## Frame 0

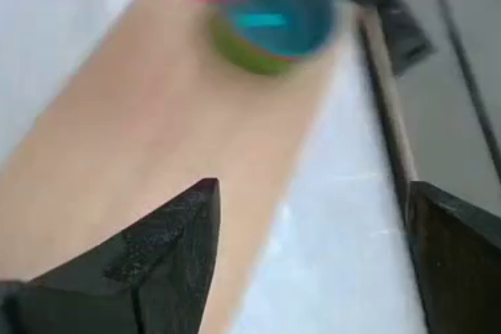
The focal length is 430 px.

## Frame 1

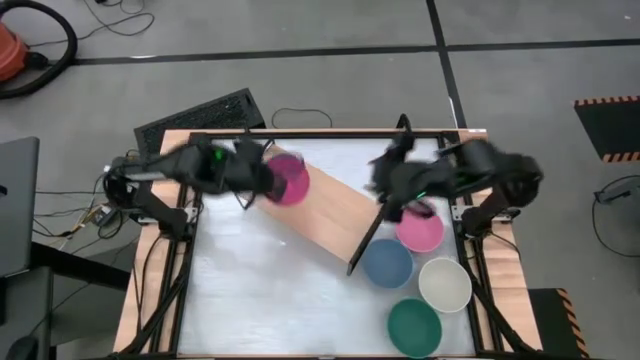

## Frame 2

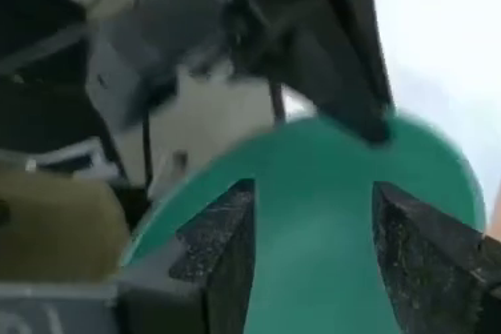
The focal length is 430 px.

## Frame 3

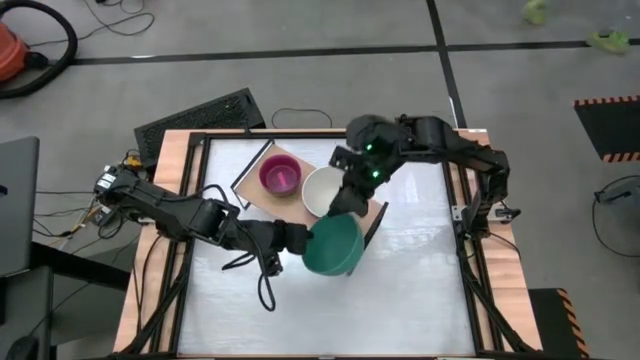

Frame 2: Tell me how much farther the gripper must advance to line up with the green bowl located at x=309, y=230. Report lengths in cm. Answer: 10.2
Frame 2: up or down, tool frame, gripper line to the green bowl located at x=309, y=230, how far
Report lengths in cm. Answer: 8.0 down
